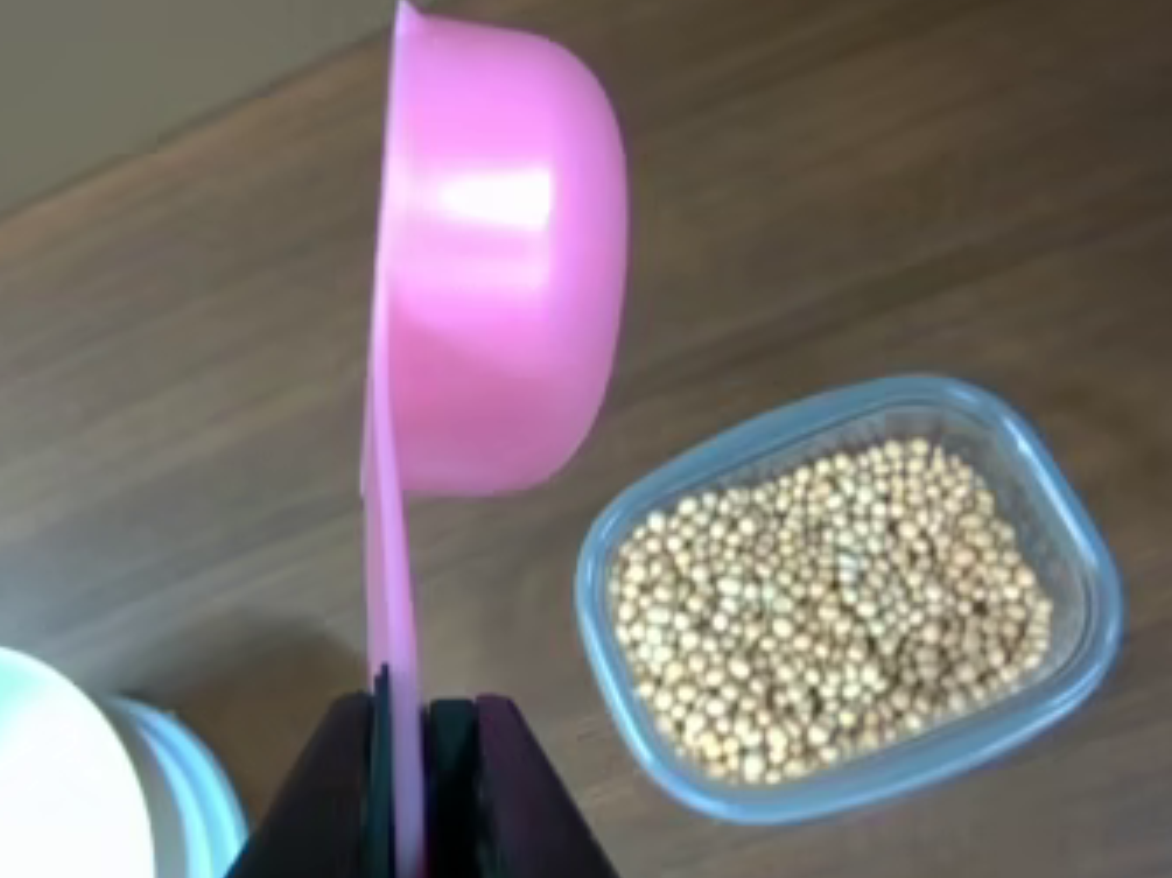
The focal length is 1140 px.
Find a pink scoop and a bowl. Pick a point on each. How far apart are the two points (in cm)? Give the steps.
Pink scoop: at (502, 148), depth ≈ 12.8 cm
Bowl: at (900, 407), depth ≈ 38.1 cm
Gap across the image ≈ 15.8 cm
Depth gap = 38.1 − 12.8 = 25.3 cm
Total distance = √(gap across the image² + depth gap²) = √(15.8² + 25.3²) = 29.8 cm
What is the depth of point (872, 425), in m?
0.389
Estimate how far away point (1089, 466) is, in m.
0.420
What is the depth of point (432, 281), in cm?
12.5
